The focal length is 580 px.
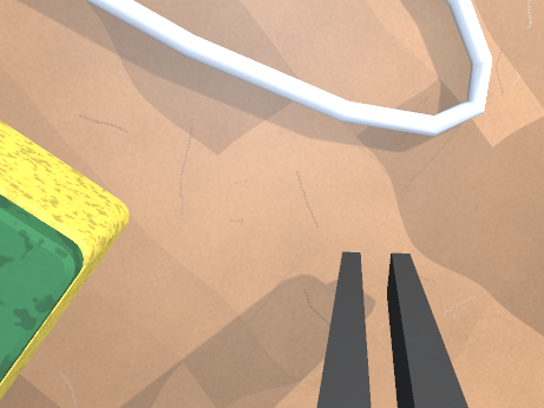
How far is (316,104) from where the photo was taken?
4.36 inches

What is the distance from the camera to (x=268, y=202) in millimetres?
119

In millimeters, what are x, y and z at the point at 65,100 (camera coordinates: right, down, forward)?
(-38, -19, 114)

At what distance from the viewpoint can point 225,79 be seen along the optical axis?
0.373 feet

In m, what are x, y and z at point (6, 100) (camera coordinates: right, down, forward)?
(-0.049, -0.019, 0.114)

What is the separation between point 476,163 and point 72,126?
8.0cm

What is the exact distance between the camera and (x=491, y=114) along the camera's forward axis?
115mm

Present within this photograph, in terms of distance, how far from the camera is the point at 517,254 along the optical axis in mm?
121

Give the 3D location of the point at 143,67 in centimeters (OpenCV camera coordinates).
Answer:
(-2.4, -2.6, 11.3)

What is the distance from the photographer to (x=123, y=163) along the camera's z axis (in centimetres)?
11.7

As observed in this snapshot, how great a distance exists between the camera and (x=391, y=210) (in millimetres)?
119

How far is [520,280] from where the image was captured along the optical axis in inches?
4.83

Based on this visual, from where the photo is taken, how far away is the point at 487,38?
0.112 meters
